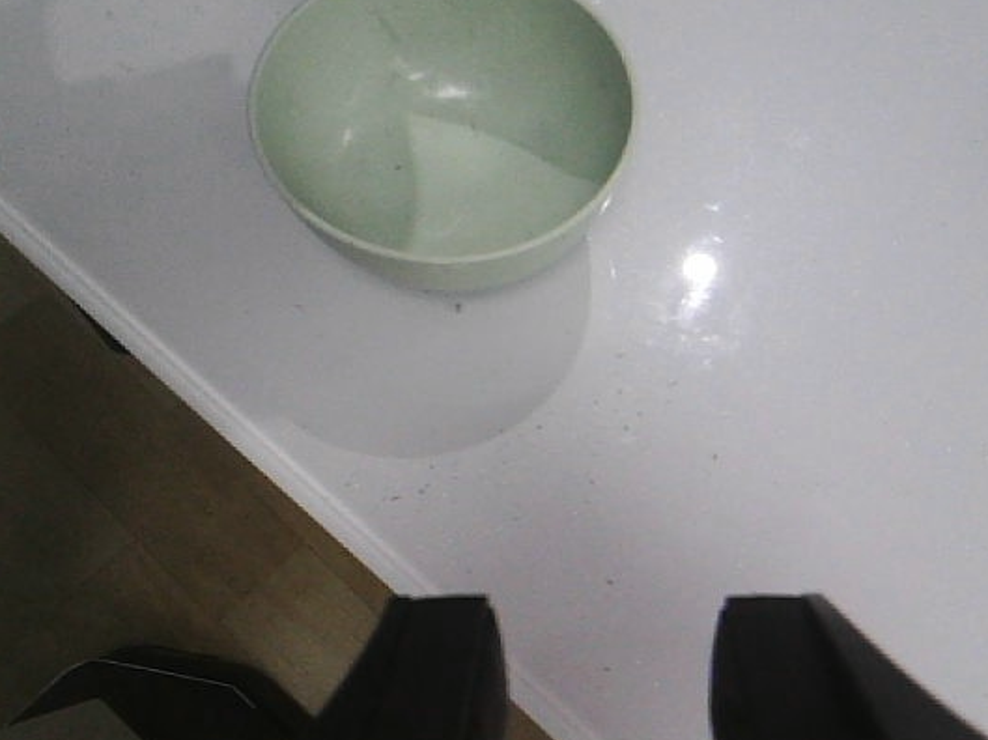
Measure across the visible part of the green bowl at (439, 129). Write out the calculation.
Actual size: about 12.5 cm
Edges: (254, 141), (626, 141)
Size in the image = 626 - 254 = 372 px
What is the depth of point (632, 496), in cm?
33.2
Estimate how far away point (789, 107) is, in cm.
41.0
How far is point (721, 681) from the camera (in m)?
0.107
